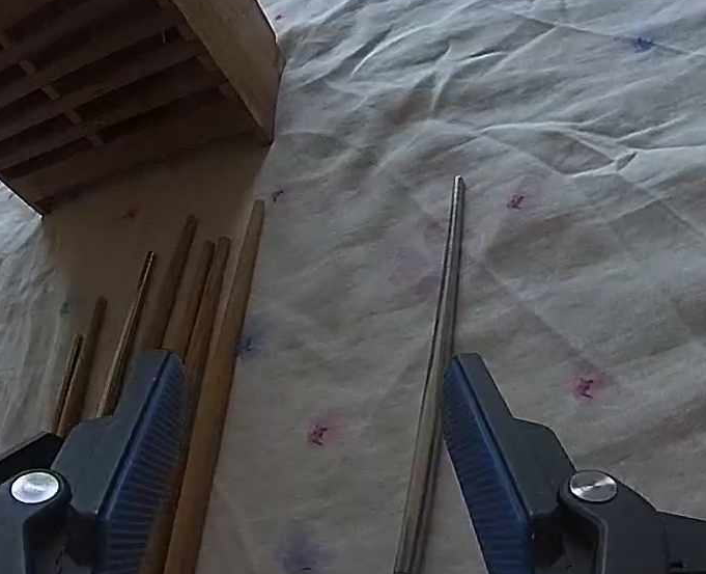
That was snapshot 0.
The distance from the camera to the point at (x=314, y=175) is 9 inches.
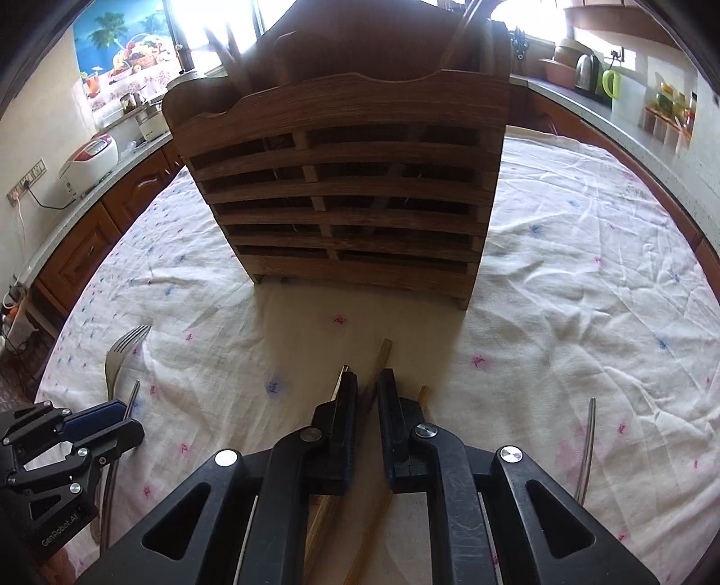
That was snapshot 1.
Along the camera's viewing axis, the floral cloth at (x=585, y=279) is 6 inches out.
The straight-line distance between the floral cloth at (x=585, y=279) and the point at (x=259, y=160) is 8 inches.
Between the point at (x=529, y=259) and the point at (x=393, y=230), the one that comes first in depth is the point at (x=393, y=230).
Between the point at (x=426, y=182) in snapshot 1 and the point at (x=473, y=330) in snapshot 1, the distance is 3 inches.
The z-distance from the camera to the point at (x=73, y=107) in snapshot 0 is 9 inches.
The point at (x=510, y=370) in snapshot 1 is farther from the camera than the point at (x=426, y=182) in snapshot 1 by 1 inch.
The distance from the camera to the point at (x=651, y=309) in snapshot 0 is 6 inches.
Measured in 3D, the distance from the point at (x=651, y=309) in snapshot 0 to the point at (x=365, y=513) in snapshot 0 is 4 inches.
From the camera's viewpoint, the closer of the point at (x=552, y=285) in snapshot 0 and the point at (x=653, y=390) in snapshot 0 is the point at (x=653, y=390) in snapshot 0.
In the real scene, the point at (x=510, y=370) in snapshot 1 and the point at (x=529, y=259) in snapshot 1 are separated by 3 inches, point to point.
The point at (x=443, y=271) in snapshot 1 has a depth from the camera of 5 inches.
